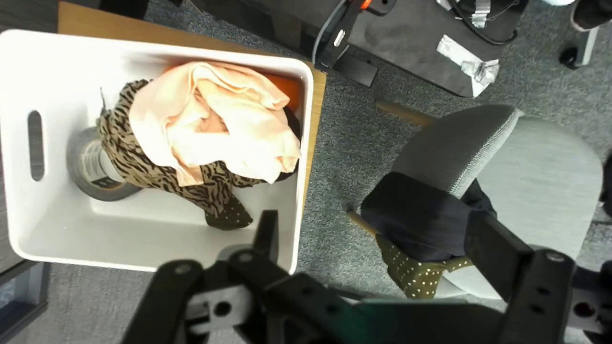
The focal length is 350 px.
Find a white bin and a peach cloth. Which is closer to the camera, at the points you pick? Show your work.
White bin: pixel (143, 231), depth ~ 57.9 cm
Peach cloth: pixel (207, 113), depth ~ 44.8 cm
Compare the depths: 44.8 < 57.9
Answer: peach cloth
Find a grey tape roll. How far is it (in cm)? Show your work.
Location: (96, 178)
Edges: (71, 137), (118, 200)
Size in the image = sqrt((118 - 71)**2 + (200 - 137)**2) = 79 px
Actual size ~ 13.0 cm
Depth = focal length * actual size / size in the image = 350 * 13.0 / 79 = 57.6 cm
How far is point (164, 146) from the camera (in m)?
0.417
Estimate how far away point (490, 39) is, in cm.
43.7
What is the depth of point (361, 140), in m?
1.299
